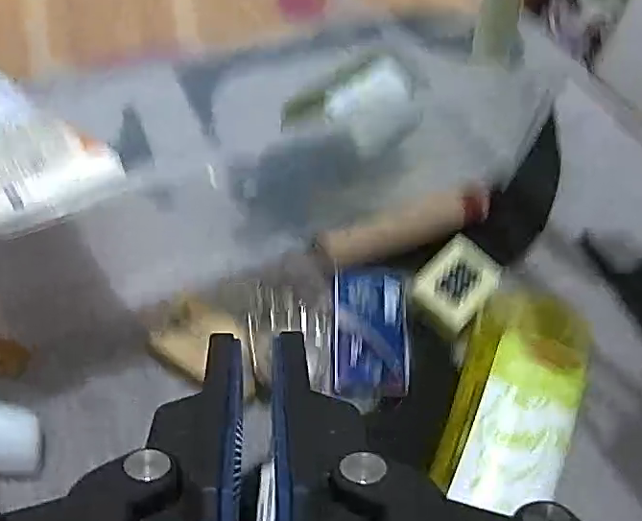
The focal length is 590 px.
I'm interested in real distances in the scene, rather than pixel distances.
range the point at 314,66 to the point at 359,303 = 5.9 in
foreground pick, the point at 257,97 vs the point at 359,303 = The point at 359,303
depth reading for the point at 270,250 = 9.0 in
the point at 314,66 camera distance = 12.2 in
